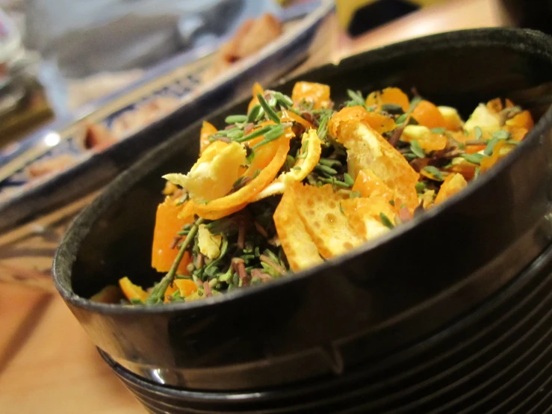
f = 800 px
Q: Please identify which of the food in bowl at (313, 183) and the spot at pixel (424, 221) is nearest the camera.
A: the spot at pixel (424, 221)
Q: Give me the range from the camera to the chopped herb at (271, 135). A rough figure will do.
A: about 5 in
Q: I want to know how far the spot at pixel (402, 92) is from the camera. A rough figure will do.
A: about 6 in
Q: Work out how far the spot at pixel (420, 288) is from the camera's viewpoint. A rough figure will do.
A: about 4 in
